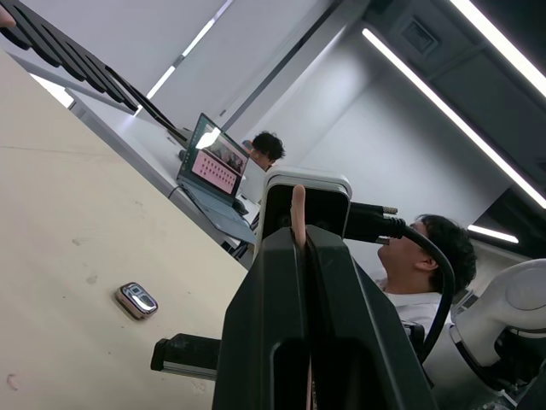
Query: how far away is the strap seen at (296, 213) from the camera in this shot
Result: About 3.5 inches.
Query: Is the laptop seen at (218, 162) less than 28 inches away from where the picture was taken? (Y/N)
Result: N.
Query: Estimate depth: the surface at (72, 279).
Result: About 11.2 inches.
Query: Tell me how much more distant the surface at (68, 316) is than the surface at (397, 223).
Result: About 2.4 inches.
